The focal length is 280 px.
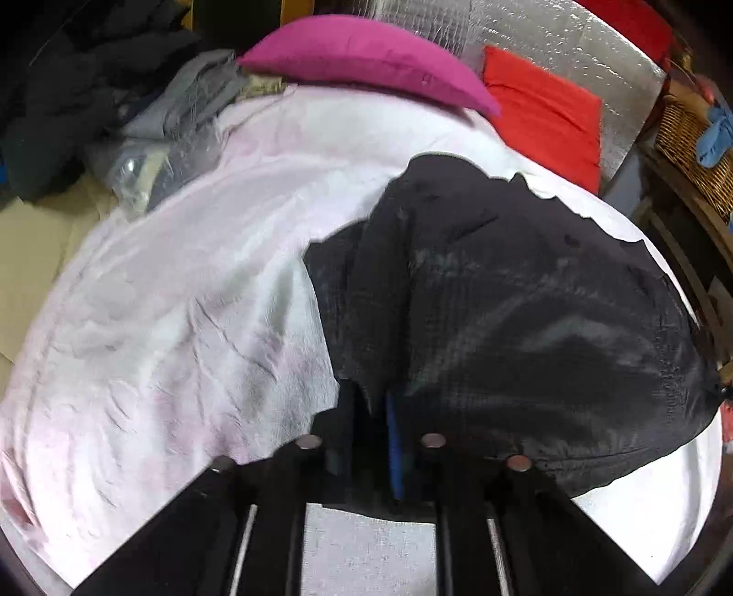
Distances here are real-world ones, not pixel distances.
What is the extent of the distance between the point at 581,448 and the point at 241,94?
1.793 ft

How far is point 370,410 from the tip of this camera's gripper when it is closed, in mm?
21

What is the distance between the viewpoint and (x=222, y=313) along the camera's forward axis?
0.18 meters

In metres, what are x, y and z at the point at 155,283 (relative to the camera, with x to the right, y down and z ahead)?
(-0.183, -0.029, 0.195)

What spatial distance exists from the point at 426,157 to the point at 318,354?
241 mm

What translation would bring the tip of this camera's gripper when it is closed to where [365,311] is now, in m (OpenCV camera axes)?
(0.000, -0.037, 0.007)

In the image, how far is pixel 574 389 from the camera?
0.12 m

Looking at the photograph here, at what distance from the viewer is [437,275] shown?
0.507 ft

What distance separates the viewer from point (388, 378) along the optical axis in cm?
12.1

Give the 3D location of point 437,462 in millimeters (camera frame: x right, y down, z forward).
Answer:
(20, 41, 70)

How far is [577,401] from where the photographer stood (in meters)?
0.12

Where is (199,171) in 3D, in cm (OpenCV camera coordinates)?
(-23.1, -20.2, 30.4)

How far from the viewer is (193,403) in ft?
0.47

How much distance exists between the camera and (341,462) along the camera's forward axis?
0.07 m

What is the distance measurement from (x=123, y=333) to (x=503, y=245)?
0.974 feet

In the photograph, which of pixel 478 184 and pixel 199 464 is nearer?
pixel 199 464

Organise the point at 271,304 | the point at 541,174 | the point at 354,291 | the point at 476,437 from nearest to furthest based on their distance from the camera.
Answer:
the point at 476,437
the point at 354,291
the point at 271,304
the point at 541,174

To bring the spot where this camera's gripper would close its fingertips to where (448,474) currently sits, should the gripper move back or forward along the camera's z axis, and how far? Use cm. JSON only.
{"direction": "back", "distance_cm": 6.6}

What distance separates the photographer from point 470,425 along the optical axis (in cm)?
12.1

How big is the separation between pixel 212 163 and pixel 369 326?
1.208 feet

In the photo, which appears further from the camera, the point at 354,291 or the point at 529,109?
the point at 529,109

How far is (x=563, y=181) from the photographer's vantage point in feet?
1.49

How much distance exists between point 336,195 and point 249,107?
23.7 centimetres

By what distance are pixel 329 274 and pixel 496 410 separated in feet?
0.42

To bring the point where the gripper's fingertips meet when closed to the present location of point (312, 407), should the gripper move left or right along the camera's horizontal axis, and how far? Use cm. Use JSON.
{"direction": "left", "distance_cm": 3.0}

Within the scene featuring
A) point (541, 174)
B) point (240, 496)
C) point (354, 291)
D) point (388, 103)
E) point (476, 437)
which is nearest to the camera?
point (240, 496)

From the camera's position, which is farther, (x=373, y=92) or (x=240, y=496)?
(x=373, y=92)
